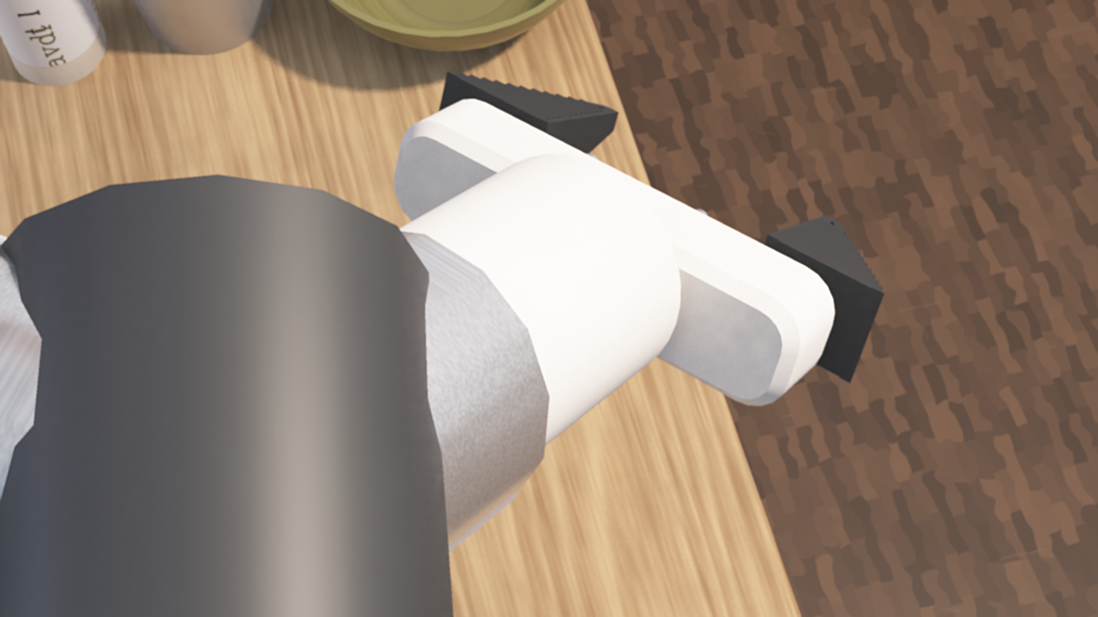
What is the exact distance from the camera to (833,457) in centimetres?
142.2

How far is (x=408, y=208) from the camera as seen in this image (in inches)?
20.23

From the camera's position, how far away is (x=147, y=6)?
83.8cm

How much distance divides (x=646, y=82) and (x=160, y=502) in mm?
1277

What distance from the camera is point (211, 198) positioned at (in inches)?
14.29

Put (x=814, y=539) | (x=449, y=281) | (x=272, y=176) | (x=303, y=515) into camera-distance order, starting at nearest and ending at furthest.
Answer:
1. (x=303, y=515)
2. (x=449, y=281)
3. (x=272, y=176)
4. (x=814, y=539)

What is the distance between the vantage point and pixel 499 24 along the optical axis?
31.93 inches

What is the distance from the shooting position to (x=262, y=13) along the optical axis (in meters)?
0.865

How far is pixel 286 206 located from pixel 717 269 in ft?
0.453

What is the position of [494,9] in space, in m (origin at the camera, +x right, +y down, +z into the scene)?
(-0.025, -0.135, 0.871)

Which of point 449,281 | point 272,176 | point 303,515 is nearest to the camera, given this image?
point 303,515

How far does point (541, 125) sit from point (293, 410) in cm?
19.1

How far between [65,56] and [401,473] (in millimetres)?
539

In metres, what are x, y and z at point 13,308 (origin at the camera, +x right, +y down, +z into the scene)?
(-0.101, 0.000, 0.362)

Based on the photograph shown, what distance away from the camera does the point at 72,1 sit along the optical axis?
2.707 ft

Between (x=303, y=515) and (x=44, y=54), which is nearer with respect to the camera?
(x=303, y=515)

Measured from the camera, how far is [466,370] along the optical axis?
1.295 feet

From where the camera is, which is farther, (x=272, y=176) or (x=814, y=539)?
(x=814, y=539)

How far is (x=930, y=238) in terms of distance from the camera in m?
1.507

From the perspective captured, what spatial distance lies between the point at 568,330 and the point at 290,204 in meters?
0.086

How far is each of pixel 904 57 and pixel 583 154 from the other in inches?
44.61

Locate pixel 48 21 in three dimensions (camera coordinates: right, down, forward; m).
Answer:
(-0.213, -0.122, 0.823)
